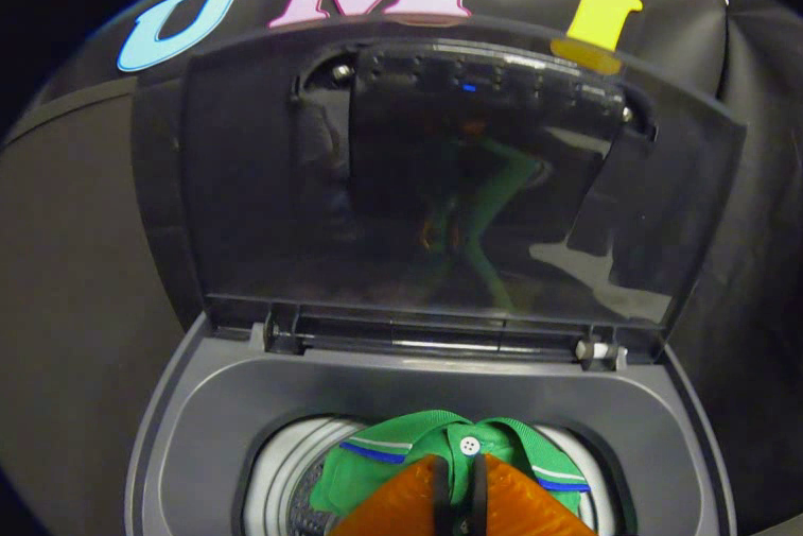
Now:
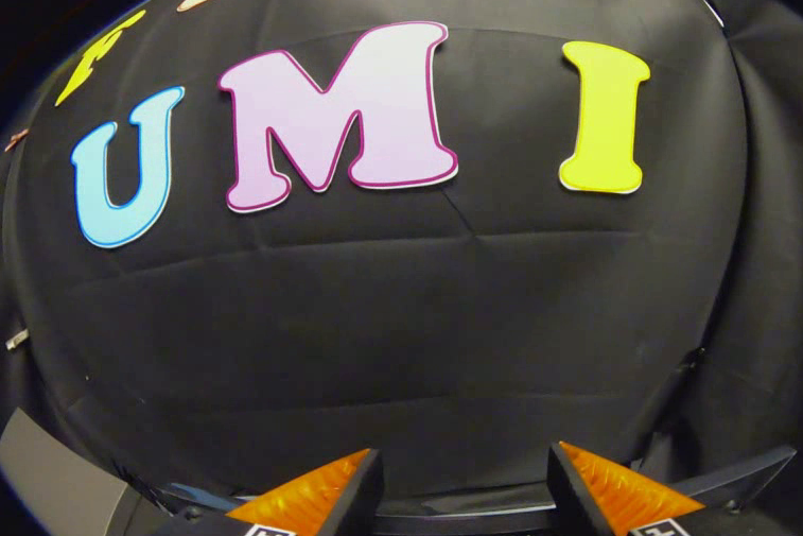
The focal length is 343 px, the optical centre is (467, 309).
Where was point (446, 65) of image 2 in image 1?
out of view
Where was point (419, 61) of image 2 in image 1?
out of view
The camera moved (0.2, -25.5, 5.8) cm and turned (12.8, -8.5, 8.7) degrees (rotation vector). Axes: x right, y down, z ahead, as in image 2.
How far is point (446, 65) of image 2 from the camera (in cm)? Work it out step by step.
Match in image 1: out of view, so can't triangulate
Depth by eye ≈ 37.0 cm
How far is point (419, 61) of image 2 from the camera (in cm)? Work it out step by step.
Match in image 1: out of view, so can't triangulate
Depth by eye ≈ 36.1 cm
